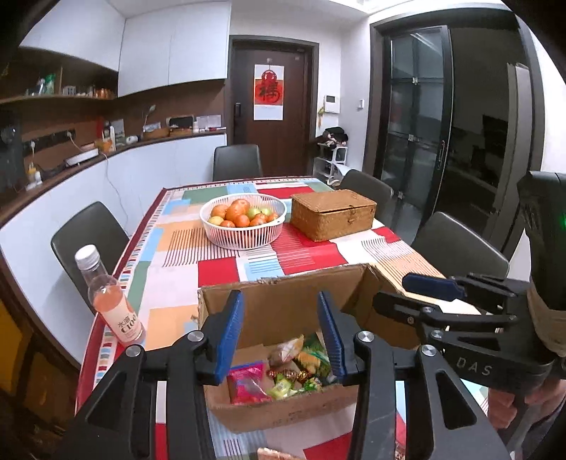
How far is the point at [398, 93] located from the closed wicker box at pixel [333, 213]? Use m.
1.646 meters
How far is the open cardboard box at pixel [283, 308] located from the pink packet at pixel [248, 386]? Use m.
0.121 meters
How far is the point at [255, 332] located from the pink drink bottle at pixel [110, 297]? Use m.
0.235 meters
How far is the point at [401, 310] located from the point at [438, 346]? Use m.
0.049 meters
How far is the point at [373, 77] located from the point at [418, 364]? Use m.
2.188 meters
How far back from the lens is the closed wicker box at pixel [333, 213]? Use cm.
59.8 centimeters
